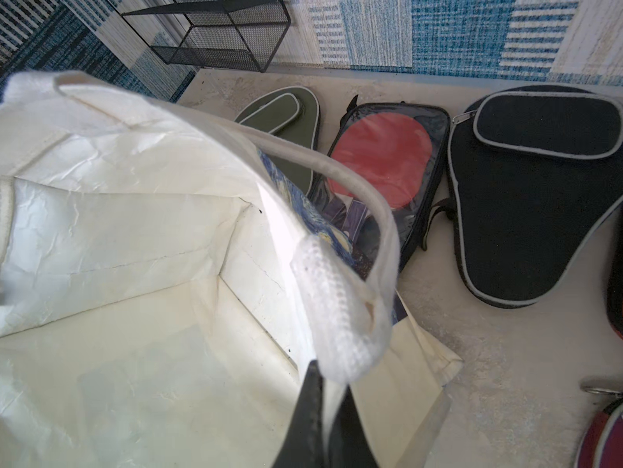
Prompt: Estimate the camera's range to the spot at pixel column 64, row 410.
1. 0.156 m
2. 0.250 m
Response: 2

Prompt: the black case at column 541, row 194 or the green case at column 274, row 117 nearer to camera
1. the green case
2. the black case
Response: 2

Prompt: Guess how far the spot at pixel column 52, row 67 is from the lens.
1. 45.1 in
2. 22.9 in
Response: 2

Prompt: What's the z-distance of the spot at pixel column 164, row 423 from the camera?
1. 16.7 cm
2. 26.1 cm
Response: 2

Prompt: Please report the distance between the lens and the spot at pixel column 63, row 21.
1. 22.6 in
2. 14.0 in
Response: 1

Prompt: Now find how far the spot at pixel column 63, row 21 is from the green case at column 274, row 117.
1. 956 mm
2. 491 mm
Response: 2

